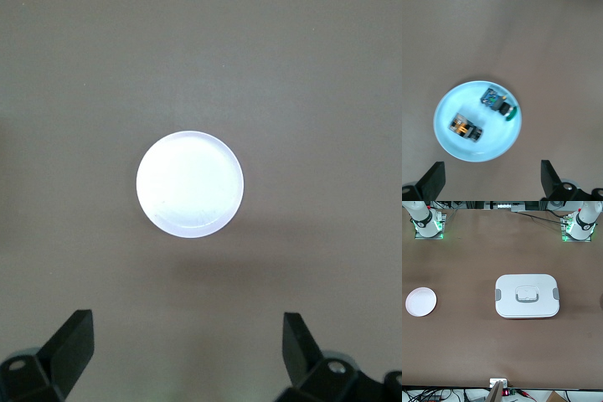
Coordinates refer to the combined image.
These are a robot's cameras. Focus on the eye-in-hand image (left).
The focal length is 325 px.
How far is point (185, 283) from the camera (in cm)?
60.3
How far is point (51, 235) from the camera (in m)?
0.60
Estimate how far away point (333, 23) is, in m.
0.53
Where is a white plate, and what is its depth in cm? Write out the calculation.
Pixel: (190, 184)
Endpoints: (137, 197), (241, 171)
Size in the image = sqrt((241 - 137)**2 + (197 - 171)**2) = 107 px
True size ~ 18.6 cm
Depth = focal length * true size / size in the image = 325 * 18.6 / 107 = 56.5 cm
